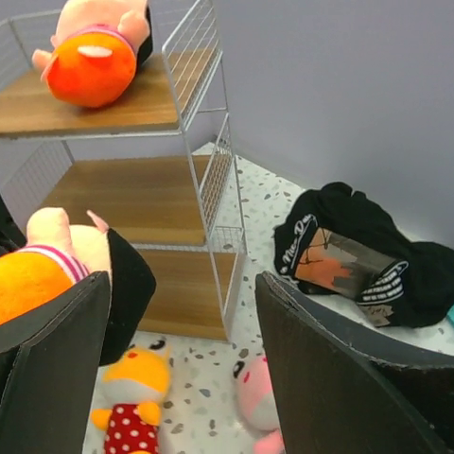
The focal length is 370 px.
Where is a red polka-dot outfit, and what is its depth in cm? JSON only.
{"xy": [130, 434], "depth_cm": 49.1}
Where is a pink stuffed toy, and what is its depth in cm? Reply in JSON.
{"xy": [253, 382], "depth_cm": 49.7}
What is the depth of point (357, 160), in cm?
73.2
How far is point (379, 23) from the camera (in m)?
0.563
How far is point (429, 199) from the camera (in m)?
0.653
